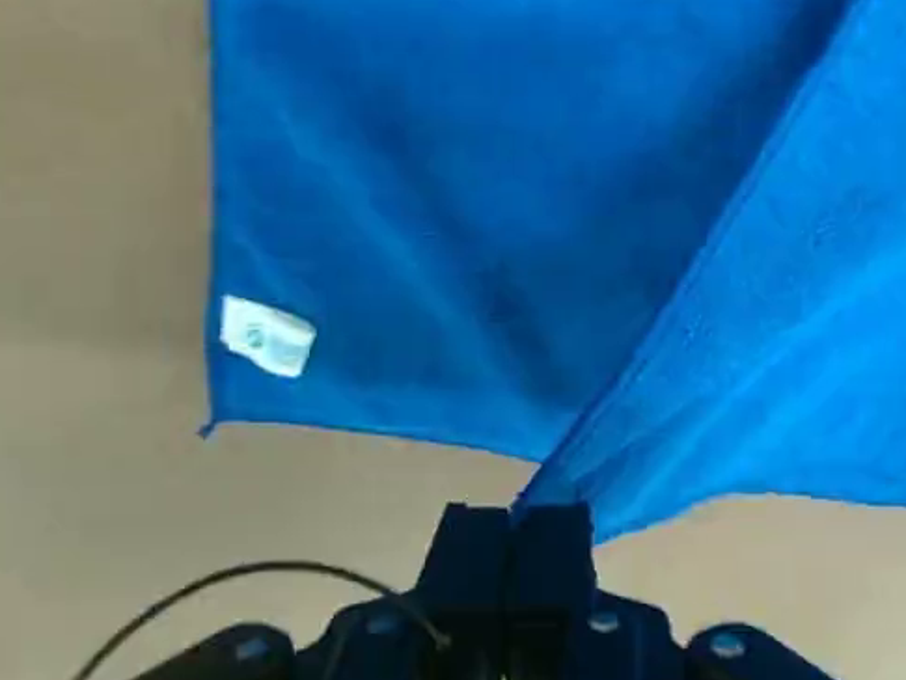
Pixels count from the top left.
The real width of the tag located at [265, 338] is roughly 0.03 metres.
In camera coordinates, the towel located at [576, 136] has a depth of 0.24 metres.
